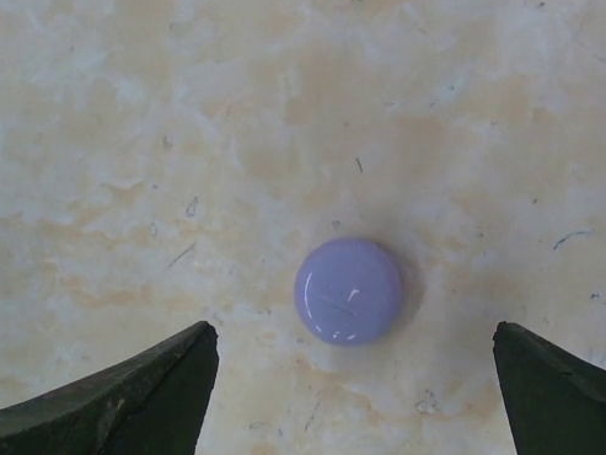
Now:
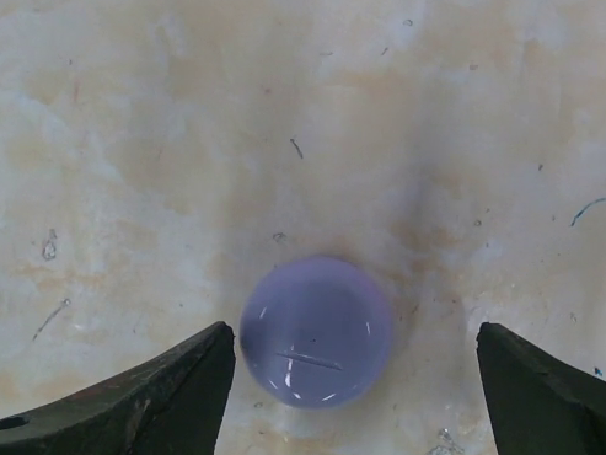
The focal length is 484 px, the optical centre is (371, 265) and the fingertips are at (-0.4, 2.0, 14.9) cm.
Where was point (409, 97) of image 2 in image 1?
[443, 139]
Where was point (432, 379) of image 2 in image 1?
[427, 348]
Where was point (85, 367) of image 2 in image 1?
[195, 290]
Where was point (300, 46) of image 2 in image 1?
[374, 97]
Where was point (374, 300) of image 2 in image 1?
[394, 279]
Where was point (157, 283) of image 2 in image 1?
[251, 242]
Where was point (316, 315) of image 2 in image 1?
[349, 279]
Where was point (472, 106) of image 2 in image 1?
[488, 150]
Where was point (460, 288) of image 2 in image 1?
[459, 282]
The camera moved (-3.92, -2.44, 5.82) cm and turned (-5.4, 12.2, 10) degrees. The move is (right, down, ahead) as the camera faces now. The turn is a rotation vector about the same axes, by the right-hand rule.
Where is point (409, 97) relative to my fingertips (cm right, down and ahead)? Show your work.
In image 1: (443, 139)
Lens distortion: small
Without the rotation = (443, 139) rotated by (5.4, -12.2, -10) degrees = (313, 88)
Shift in x = 313 − 409 = -96 px
Pixels from centre = 313 − 371 = -58 px
Depth = (focal length × move right − pixels from centre × move ahead) ÷ shift = (484 × (-3.92) − (-58) × 5.82) ÷ (-96) = (-1897.28 − (-337.56)) ÷ (-96) = -1559.72 ÷ (-96) = 16.2 cm
Right of the camera = (x − centre x) × depth ÷ focal length = (409 − 371) × 16.2 ÷ 484 = 1.3 cm
Down from the camera = (y − centre y) × depth ÷ focal length = (97 − 265) × 16.2 ÷ 484 = -5.6 cm
From the fingertips = (right, down, depth) − fingertips = (1.3, -5.6, 16.2) − (-0.4, 2.0, 14.9) = (1.7, -7.6, 1.3) cm
Between the fingers? no
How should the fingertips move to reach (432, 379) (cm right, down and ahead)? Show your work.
In image 1: (427, 348)
Lens distortion: small
Without the rotation = (427, 348) rotated by (5.4, -12.2, -10) degrees = (333, 300)
Shift in x = 333 − 432 = -99 px
Pixels from centre = 333 − 371 = -38 px
Depth = (focal length × move right − pixels from centre × move ahead) ÷ shift = (484 × (-3.92) − (-38) × 5.82) ÷ (-99) = (-1897.28 − (-221.16)) ÷ (-99) = -1676.12 ÷ (-99) = 16.9 cm
Right of the camera = (x − centre x) × depth ÷ focal length = (432 − 371) × 16.9 ÷ 484 = 2.1 cm
Down from the camera = (y − centre y) × depth ÷ focal length = (379 − 265) × 16.9 ÷ 484 = 4.0 cm
From the fingertips = (right, down, depth) − fingertips = (2.1, 4.0, 16.9) − (-0.4, 2.0, 14.9) = (2.5, 2.0, 2.0) cm
Between the fingers? no
